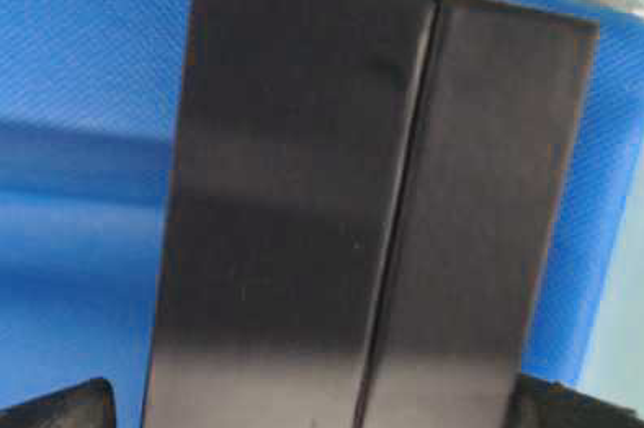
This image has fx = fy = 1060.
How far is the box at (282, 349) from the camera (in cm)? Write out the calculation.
Actual span ≈ 5.1 cm
Endpoints: (154, 334), (516, 378)
Span in pixels = sqrt((516 - 154)^2 + (378 - 334)^2) = 365 px
Distance = focal length * actual span / span in pixels = 1060 * 5.1 / 365 = 14.8 cm
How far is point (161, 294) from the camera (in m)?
0.15
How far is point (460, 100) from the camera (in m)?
0.14
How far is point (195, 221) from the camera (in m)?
0.14
